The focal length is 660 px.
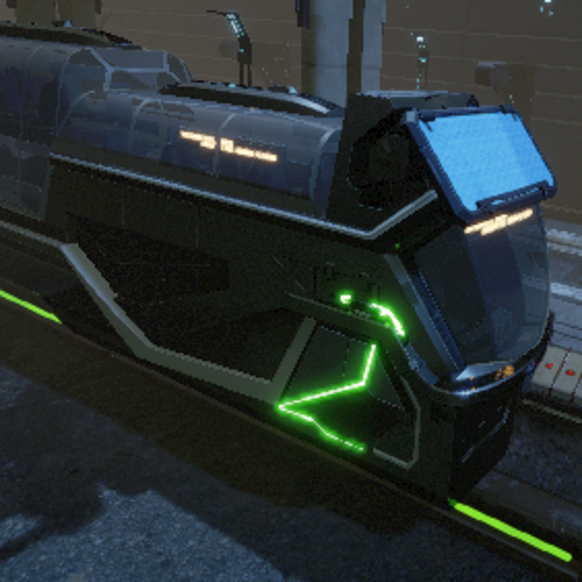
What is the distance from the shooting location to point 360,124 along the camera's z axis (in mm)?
7424

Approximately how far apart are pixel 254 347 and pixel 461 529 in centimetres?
385

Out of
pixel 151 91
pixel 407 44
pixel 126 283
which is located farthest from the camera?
pixel 151 91

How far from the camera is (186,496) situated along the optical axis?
10122 millimetres

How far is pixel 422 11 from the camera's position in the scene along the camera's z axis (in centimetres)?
2552

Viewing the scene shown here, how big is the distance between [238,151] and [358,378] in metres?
3.27

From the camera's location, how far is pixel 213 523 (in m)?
9.54

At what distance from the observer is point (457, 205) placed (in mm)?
6516

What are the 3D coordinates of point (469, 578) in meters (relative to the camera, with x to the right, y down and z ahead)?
(2.31, 3.69, 8.19)

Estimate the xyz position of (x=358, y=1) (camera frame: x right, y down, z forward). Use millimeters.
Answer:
(1458, -5981, 13558)

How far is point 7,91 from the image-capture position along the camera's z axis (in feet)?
43.9

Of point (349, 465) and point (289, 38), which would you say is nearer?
point (349, 465)

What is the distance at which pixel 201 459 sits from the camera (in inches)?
432

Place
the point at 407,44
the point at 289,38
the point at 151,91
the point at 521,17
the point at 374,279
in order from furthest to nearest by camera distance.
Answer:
the point at 151,91 → the point at 289,38 → the point at 407,44 → the point at 521,17 → the point at 374,279

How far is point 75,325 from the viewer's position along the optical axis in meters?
13.3

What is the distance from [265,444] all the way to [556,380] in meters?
4.88

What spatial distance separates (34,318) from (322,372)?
912cm

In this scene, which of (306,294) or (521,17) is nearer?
(306,294)

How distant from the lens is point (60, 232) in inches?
463

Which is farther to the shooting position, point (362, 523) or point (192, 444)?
point (192, 444)

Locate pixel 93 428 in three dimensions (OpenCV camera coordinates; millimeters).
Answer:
(-3101, 2274, 11949)

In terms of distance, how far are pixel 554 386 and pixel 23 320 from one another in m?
11.8

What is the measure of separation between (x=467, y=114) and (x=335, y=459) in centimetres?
571
